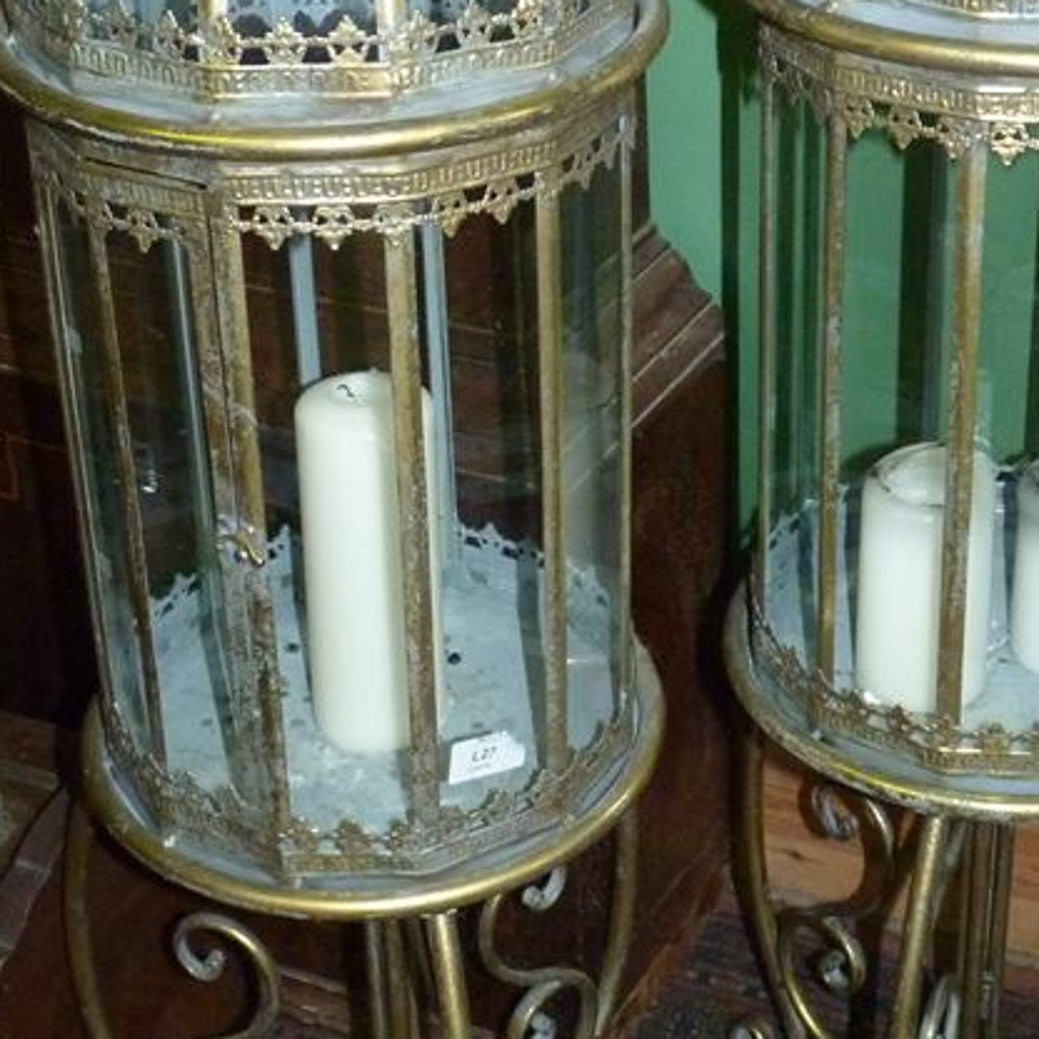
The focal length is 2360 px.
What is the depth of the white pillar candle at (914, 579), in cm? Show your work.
Opposite edges: (932, 443), (918, 716)
True size ≈ 16.0 cm
Size in pixels = √((932 − 918)² + (716 − 443)²) = 273 px
Depth = focal length × true size ÷ size in pixels = 2360 × 16.0 ÷ 273 = 138.3 cm
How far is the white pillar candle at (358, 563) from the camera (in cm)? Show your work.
Opposite edges: (360, 371), (382, 756)
True size ≈ 20.8 cm
Size in pixels = √((382 − 360)² + (756 − 371)²) = 386 px
Depth = focal length × true size ÷ size in pixels = 2360 × 20.8 ÷ 386 = 127.2 cm
